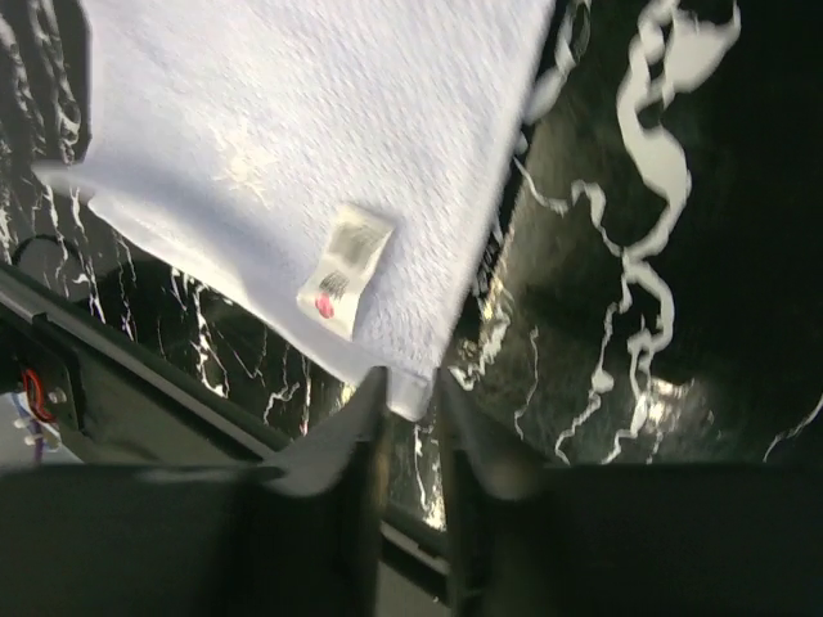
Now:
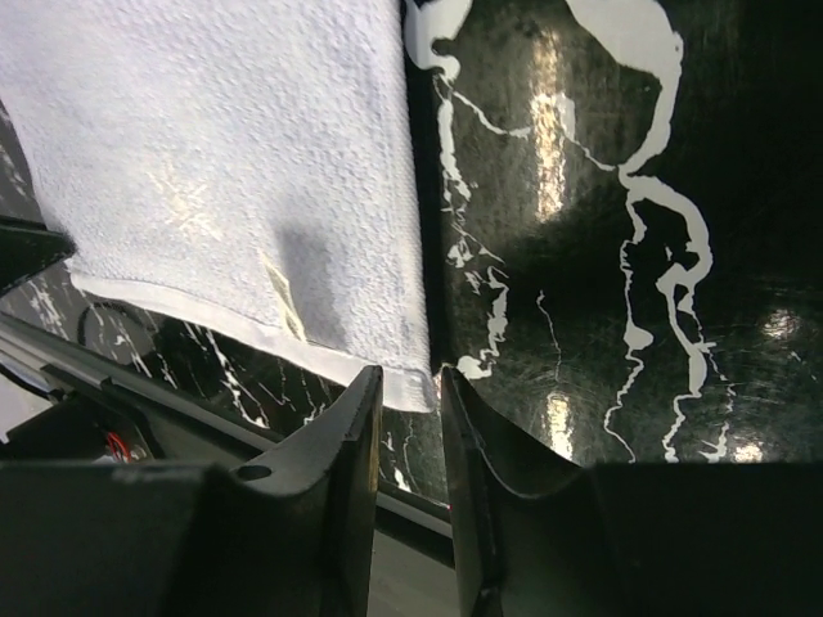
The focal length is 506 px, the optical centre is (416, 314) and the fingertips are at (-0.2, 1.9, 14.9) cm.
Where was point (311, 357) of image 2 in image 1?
[311, 340]
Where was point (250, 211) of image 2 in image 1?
[316, 195]
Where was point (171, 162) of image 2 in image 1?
[247, 127]
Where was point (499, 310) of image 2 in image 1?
[497, 337]
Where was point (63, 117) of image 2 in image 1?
[136, 49]
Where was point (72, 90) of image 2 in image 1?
[157, 29]
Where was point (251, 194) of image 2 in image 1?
[324, 181]
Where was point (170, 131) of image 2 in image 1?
[258, 101]
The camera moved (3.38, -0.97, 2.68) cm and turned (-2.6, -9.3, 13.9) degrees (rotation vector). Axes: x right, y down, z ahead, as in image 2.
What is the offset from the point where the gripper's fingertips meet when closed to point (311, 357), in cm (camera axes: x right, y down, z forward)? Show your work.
Match in image 1: (311, 340)
Lens distortion: small
Without the rotation = (311, 340) rotated by (2.6, 9.3, -13.9) degrees = (400, 331)
Shift in x = 400 - 311 = 89 px
Pixels from centre = 400 - 416 = -16 px
Depth = (focal length × move right - pixels from centre × move ahead) / shift = (506 × 3.38 - (-16) × 2.68) / 89 = (1710.28 - (-42.88)) / 89 = 1753.16 / 89 = 19.7 cm
Right of the camera = (x - centre x) × depth / focal length = (311 - 416) × 19.7 / 506 = -4.1 cm
Down from the camera = (y - centre y) × depth / focal length = (357 - 314) × 19.7 / 506 = 1.7 cm
From the fingertips = (right, down, depth) - fingertips = (-4.1, 1.7, 19.7) - (-0.2, 1.9, 14.9) = (-3.9, -0.2, 4.8) cm
If I closed now, would that point be between the fingertips? no
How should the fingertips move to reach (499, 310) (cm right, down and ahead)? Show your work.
Match in image 1: (497, 337)
Lens distortion: small
Without the rotation = (497, 337) rotated by (2.6, 9.3, -13.9) degrees = (584, 284)
Shift in x = 584 - 499 = 85 px
Pixels from centre = 584 - 416 = 168 px
Depth = (focal length × move right - pixels from centre × move ahead) / shift = (506 × 3.38 - 168 × 2.68) / 85 = (1710.28 - 450.24) / 85 = 1260.04 / 85 = 14.8 cm
Right of the camera = (x - centre x) × depth / focal length = (499 - 416) × 14.8 / 506 = 2.4 cm
Down from the camera = (y - centre y) × depth / focal length = (310 - 314) × 14.8 / 506 = -0.1 cm
From the fingertips = (right, down, depth) - fingertips = (2.4, -0.1, 14.8) - (-0.2, 1.9, 14.9) = (2.6, -2.0, -0.1) cm
If I closed now, would that point be between the fingertips? maybe
